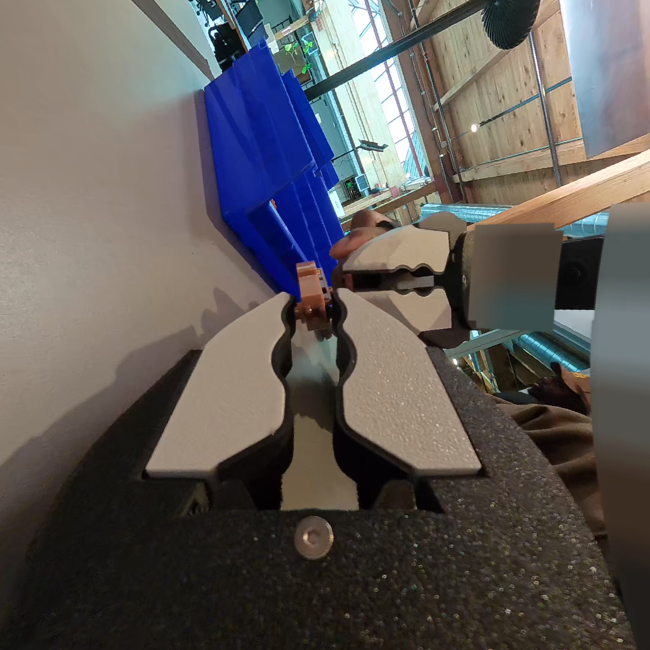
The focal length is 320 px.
Input: What's the depth to point (114,155) in inches? No need to be exact.
Output: It's 7 inches away.
Input: What's the depth to the grey table @ (57,183) in inches? No need to be exact.
Output: It's 5 inches away.
Input: What's the depth to point (166,215) in inches? No need to be exact.
Output: It's 8 inches away.
